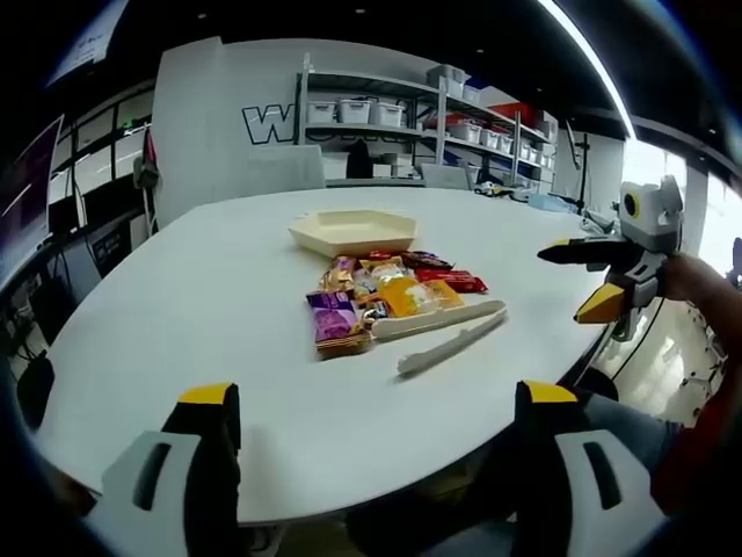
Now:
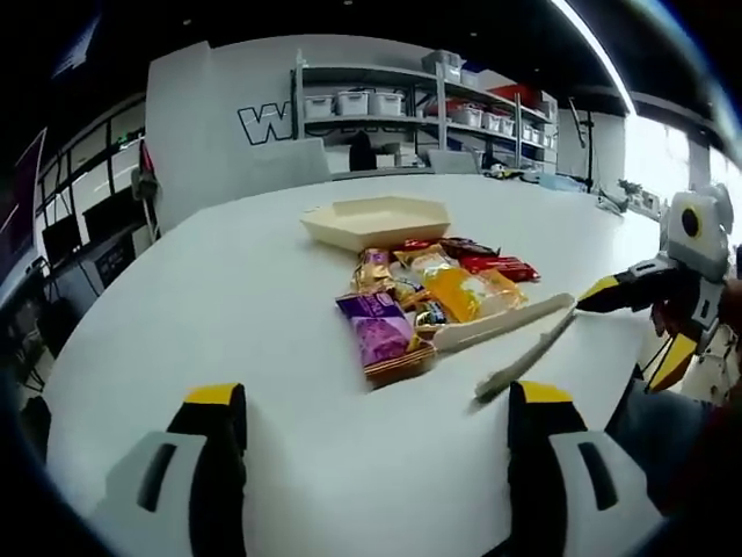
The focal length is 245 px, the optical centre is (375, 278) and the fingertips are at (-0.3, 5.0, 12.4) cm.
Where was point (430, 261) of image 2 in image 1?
[387, 270]
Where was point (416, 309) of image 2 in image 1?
[366, 306]
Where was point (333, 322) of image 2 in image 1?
[301, 313]
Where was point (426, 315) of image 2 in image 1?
[372, 311]
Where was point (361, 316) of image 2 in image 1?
[320, 307]
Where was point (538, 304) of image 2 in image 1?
[468, 307]
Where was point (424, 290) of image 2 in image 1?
[377, 293]
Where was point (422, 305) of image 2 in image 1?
[371, 304]
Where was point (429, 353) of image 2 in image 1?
[366, 338]
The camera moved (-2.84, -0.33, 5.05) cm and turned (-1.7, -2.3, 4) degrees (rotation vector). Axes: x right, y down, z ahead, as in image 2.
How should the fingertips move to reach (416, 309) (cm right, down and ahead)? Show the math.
In image 1: (366, 306)
Lens distortion: small
Without the rotation = (366, 306) rotated by (1.7, 2.3, -4) degrees = (378, 299)
Shift in x = 378 - 416 = -38 px
Pixels from centre = 378 - 375 = 3 px
Depth = (focal length * move right - pixels from centre * move ahead) / shift = (245 * (-2.84) - 3 * 5.05) / (-38) = (-695.8 - 15.15) / (-38) = -710.95 / (-38) = 18.7 cm
Right of the camera = (x - centre x) * depth / focal length = (416 - 375) * 18.7 / 245 = 3.1 cm
Down from the camera = (y - centre y) * depth / focal length = (309 - 278) * 18.7 / 245 = 2.4 cm
From the fingertips = (right, down, depth) - fingertips = (3.1, 2.4, 18.7) - (-0.3, 5.0, 12.4) = (3.4, -2.6, 6.3) cm
Between the fingers? no
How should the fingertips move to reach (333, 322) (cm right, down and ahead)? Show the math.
In image 1: (301, 313)
Lens distortion: too large to triangulate
Depth ≈ 18.3 cm
Right of the camera = (x - centre x) * depth / focal length = (333 - 375) * 18.3 / 245 = -3.1 cm
Down from the camera = (y - centre y) * depth / focal length = (322 - 278) * 18.3 / 245 = 3.3 cm
From the fingertips = (right, down, depth) - fingertips = (-3.1, 3.3, 18.3) - (-0.3, 5.0, 12.4) = (-2.8, -1.7, 5.9) cm
Between the fingers? no
